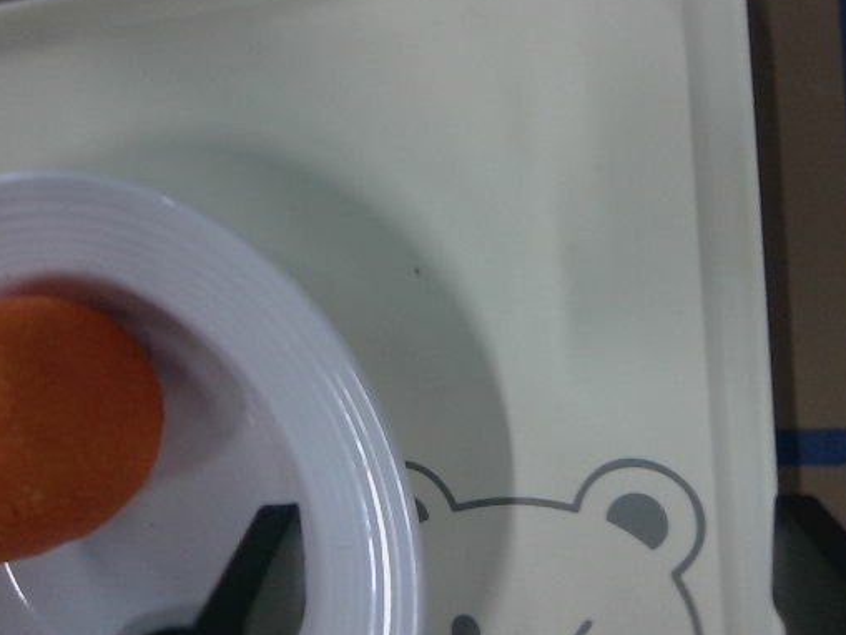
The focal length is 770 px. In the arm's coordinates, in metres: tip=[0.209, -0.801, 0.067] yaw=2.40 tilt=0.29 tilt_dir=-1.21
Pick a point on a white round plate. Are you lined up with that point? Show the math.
White round plate: at (142, 261)
Spot straight below the gripper: (572, 456)
Error right in the image ≈ -0.114 m
Error up in the image ≈ 0.057 m
Image right, in the arm's axes = (cos(yaw), sin(yaw)) = (cos(2.40), sin(2.40)) = (-0.737, 0.675)
Image up, in the arm's axes = (-sin(yaw), cos(yaw)) = (-0.675, -0.737)
Move = error right × image right + error up × image up = -0.114 × (-0.737, 0.675) + 0.057 × (-0.675, -0.737) = (0.046, -0.119) m
Goal = tip + move = (0.209, -0.801) + (0.046, -0.119) = (0.255, -0.920) m
Length of the move = √(0.046² + (-0.119)²) = 0.128 m
Lined up (within 0.02 m)? 0.128 ≥ 0.02, so no
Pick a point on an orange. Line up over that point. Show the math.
Orange: at (49, 389)
Spot straight below the gripper: (572, 456)
Error right in the image ≈ -0.126 m
Error up in the image ≈ 0.025 m
Image right, in the arm's axes = (cos(yaw), sin(yaw)) = (cos(2.40), sin(2.40)) = (-0.737, 0.675)
Image up, in the arm's axes = (-sin(yaw), cos(yaw)) = (-0.675, -0.737)
Move = error right × image right + error up × image up = -0.126 × (-0.737, 0.675) + 0.025 × (-0.675, -0.737) = (0.076, -0.103) m
Goal = tip + move = (0.209, -0.801) + (0.076, -0.103) = (0.285, -0.904) m
Length of the move = √(0.076² + (-0.103)²) = 0.128 m
Lined up before moving (within 0.02 m)? 0.128 ≥ 0.02, so no
